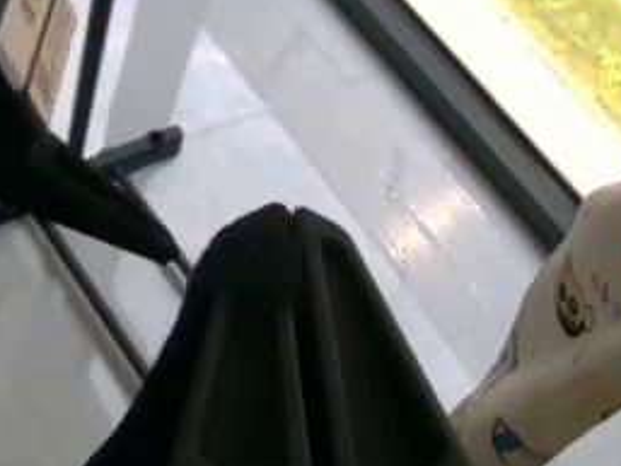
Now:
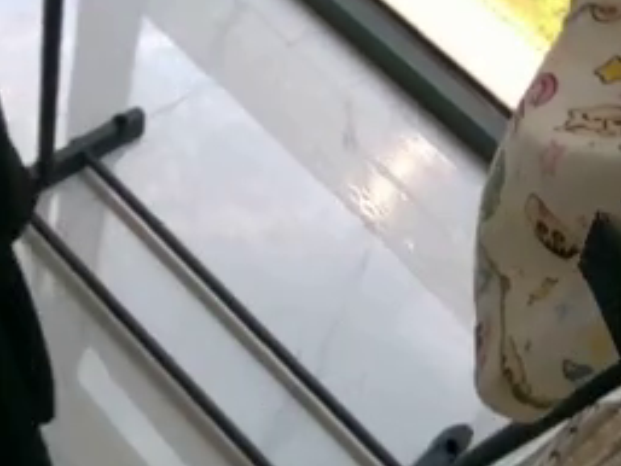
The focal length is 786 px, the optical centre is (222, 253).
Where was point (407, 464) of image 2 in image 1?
out of view
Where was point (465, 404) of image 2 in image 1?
out of view
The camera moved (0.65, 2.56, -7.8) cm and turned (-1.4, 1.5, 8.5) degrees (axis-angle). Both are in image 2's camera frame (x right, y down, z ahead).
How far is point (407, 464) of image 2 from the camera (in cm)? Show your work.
In image 1: out of view, so can't triangulate
Depth by eye ≈ 104.0 cm
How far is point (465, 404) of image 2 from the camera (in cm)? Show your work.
In image 1: out of view, so can't triangulate
Depth by eye ≈ 109.5 cm
